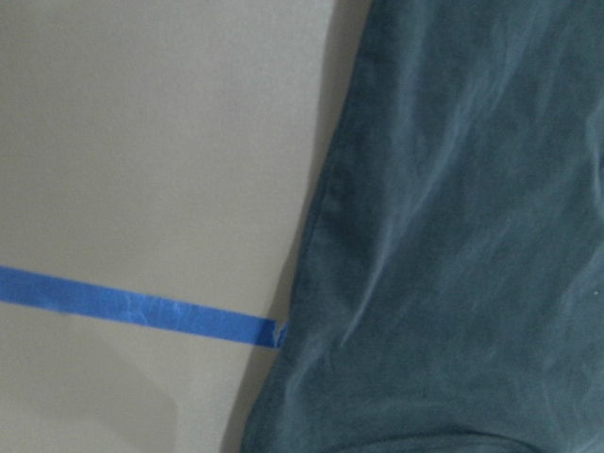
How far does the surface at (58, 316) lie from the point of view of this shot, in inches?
5.1 in.
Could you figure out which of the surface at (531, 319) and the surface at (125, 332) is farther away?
The surface at (531, 319).
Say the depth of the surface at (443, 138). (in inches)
6.3 in.
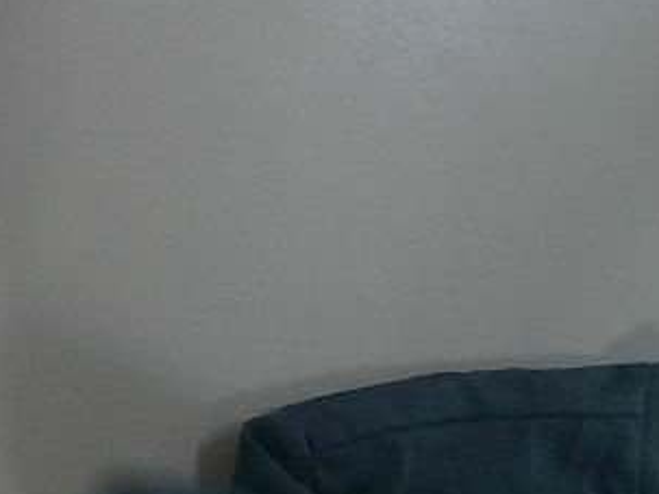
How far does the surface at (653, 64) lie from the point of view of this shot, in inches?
14.3 in.
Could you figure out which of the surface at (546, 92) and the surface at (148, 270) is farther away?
The surface at (546, 92).
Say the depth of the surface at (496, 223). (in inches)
12.8 in.
